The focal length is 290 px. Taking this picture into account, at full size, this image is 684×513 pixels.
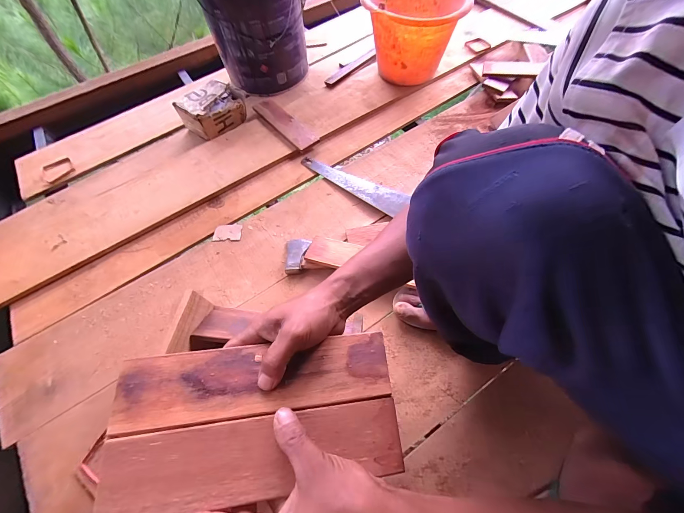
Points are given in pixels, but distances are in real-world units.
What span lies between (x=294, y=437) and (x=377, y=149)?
2.323 ft

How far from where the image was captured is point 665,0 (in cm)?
15.8

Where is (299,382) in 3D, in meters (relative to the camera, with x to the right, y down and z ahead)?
(-0.042, 0.125, 0.286)

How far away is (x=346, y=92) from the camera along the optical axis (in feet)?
2.880

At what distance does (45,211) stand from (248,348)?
0.780m

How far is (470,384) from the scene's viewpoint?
507 millimetres

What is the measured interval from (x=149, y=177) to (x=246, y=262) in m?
0.371

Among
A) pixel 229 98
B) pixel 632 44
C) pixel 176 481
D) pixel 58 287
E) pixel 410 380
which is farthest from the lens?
pixel 229 98

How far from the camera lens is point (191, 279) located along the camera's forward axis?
24.74 inches

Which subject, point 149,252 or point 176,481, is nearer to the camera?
point 176,481

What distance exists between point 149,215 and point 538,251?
0.787 metres

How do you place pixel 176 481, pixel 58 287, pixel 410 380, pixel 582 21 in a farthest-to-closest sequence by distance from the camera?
pixel 58 287, pixel 410 380, pixel 176 481, pixel 582 21

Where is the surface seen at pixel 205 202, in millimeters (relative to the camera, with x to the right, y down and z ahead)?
(-342, -134, 720)

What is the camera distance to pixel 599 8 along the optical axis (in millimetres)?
184

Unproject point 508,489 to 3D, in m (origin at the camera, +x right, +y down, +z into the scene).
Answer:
(0.251, 0.351, 0.435)

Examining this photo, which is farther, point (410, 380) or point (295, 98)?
point (295, 98)

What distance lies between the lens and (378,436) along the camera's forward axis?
0.278 meters

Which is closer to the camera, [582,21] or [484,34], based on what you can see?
[582,21]

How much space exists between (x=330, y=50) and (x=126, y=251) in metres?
0.941

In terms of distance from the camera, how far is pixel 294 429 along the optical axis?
25.4 centimetres

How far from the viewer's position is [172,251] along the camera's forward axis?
665mm

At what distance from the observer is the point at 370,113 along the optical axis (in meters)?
0.833

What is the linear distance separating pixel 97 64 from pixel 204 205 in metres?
2.130
